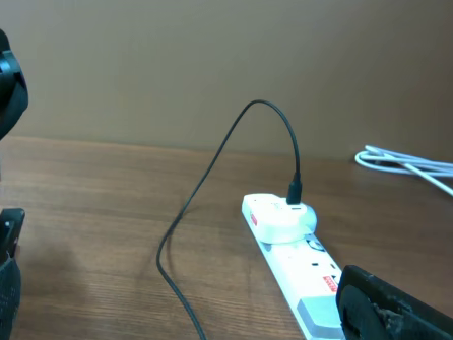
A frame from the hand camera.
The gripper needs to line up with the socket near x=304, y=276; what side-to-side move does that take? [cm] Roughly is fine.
right 12
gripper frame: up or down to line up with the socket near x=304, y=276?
down
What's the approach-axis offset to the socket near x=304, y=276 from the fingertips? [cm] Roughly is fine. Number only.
17
